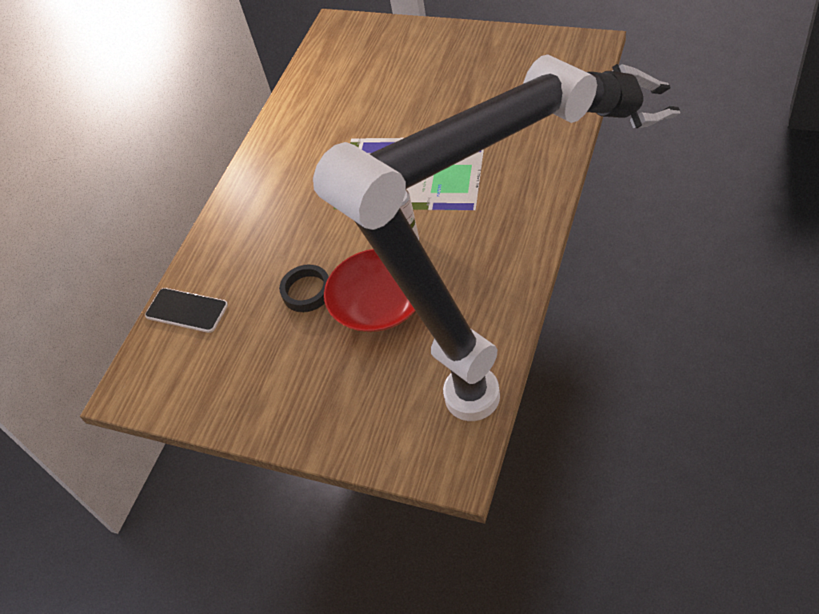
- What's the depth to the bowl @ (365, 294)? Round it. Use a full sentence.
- The camera sees the bowl @ (365, 294) at a depth of 1.7 metres.
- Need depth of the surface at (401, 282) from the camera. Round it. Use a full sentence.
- Judging by eye, the surface at (401, 282) is 1.2 metres from the camera.
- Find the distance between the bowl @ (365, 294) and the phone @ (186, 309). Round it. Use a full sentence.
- Going straight from the bowl @ (365, 294) to the phone @ (186, 309) covers 0.4 metres.
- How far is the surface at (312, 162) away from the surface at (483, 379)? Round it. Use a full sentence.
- In the real scene, the surface at (312, 162) and the surface at (483, 379) are separated by 0.7 metres, point to point.
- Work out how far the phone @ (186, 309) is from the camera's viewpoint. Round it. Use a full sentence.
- The photo places the phone @ (186, 309) at a depth of 1.7 metres.
